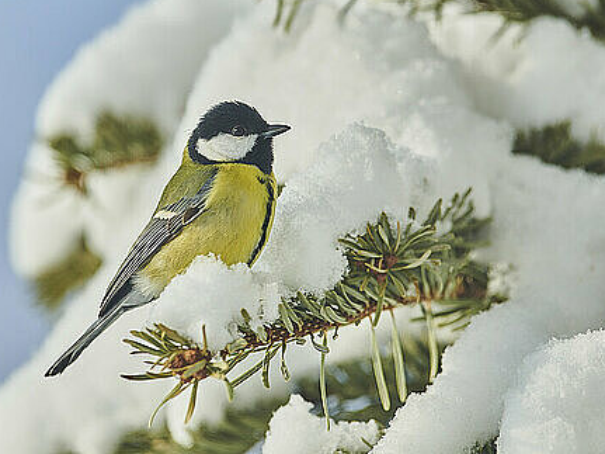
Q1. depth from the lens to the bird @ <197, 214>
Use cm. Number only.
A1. 48.4

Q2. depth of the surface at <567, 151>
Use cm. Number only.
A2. 62.1

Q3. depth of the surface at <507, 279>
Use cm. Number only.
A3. 56.0

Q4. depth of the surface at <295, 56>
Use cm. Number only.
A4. 65.6

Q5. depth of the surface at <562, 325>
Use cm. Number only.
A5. 53.8

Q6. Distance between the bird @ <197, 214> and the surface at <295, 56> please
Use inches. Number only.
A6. 7.7

